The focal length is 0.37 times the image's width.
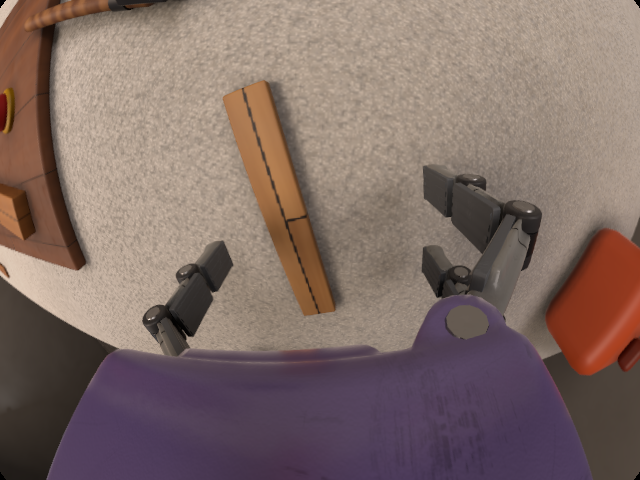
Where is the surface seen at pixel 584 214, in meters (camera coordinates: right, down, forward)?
(0.328, -0.032, 0.161)

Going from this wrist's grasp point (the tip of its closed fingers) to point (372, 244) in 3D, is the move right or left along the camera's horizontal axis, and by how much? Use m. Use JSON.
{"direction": "right", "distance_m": 0.042}

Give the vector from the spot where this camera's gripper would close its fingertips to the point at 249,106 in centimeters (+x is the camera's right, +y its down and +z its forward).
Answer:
(-4.7, -8.5, -1.4)

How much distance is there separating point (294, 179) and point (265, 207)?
0.098ft

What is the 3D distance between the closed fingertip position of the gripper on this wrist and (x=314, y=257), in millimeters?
43

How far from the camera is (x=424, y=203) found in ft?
0.567

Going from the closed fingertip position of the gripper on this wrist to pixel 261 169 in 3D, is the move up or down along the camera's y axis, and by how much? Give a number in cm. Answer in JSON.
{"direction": "up", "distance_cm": 4.7}

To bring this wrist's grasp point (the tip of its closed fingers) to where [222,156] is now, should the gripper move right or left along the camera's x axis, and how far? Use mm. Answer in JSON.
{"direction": "left", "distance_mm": 74}

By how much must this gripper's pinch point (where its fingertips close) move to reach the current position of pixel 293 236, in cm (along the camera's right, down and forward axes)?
(-2.1, -0.2, 3.2)

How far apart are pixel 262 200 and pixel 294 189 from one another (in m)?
0.025

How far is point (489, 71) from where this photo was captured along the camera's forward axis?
115 mm

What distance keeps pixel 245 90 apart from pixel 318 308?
0.188 meters

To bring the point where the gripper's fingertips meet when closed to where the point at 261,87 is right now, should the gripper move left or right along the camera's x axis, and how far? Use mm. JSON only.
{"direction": "left", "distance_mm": 39}

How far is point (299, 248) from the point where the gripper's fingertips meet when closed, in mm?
41

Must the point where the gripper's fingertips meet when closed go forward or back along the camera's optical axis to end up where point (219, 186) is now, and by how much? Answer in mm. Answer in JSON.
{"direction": "forward", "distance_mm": 25}

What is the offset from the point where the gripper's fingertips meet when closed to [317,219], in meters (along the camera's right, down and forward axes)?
(-0.003, -0.015, 0.036)

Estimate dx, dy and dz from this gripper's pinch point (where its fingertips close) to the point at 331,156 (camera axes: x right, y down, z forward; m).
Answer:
(0.007, -0.057, 0.012)

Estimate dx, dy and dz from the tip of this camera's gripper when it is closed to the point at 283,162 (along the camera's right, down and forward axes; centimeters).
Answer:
(-2.6, -5.0, 0.5)

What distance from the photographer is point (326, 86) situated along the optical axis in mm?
135

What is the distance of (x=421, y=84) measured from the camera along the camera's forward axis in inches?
5.09
